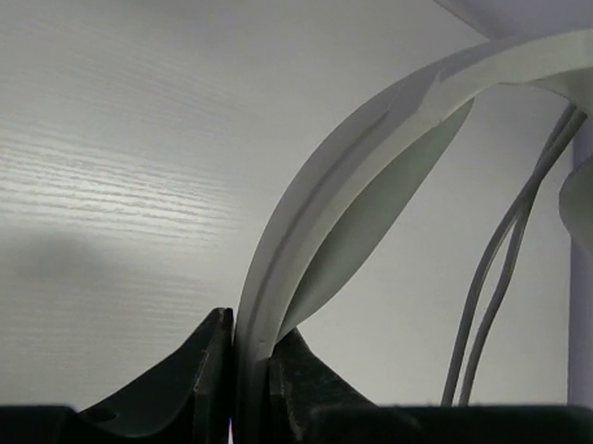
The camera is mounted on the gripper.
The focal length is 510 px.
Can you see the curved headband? Yes
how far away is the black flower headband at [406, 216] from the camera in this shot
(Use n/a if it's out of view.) n/a
